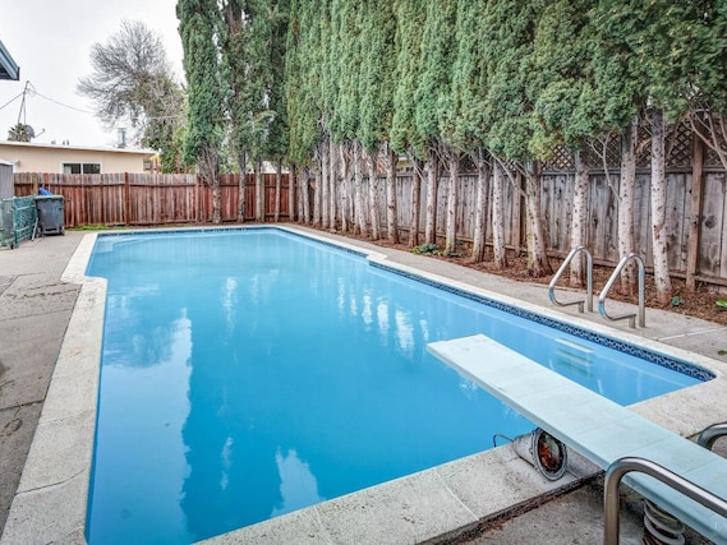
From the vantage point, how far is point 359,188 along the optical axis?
13.3 meters

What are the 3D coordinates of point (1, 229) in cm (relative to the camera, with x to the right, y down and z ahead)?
(-735, -88, 1036)

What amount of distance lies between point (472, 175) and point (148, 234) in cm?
988

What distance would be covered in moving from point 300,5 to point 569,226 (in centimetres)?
1133

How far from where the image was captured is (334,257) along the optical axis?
1149 centimetres

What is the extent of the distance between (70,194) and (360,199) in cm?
877

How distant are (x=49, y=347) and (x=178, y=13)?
577 inches

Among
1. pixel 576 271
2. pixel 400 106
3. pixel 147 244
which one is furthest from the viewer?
pixel 147 244

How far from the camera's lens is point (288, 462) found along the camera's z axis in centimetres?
330

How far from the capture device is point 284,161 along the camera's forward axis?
1714cm

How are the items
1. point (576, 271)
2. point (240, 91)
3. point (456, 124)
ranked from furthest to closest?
point (240, 91) > point (456, 124) > point (576, 271)

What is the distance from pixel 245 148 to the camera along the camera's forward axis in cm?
1642

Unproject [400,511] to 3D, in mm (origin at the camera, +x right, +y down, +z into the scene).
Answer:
(161, 1042, 2269)

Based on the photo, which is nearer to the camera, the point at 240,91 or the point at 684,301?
the point at 684,301

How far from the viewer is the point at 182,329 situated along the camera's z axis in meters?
6.07

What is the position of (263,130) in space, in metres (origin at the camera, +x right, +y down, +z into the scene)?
(-3.17, -4.50, 16.39)

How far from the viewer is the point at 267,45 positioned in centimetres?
1625

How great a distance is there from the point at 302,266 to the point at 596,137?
6065 mm

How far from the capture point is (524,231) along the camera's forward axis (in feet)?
29.5

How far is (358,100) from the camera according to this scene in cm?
1209

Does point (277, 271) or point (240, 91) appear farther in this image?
point (240, 91)

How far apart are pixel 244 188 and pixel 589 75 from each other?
516 inches

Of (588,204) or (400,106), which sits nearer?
(588,204)
